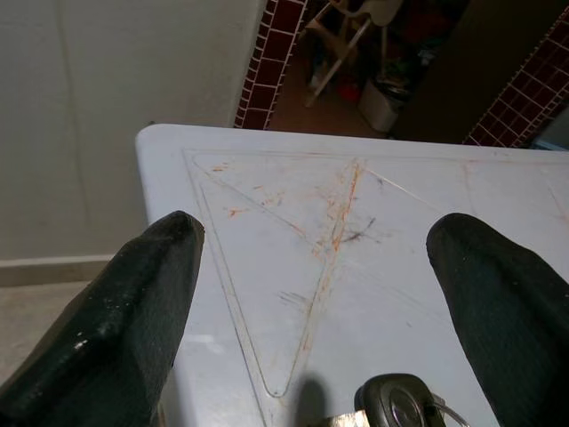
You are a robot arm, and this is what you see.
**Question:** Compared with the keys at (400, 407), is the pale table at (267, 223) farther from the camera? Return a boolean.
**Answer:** True

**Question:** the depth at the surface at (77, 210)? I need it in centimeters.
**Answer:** 75.3 cm.

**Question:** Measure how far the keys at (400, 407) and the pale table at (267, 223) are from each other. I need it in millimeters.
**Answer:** 117 mm.

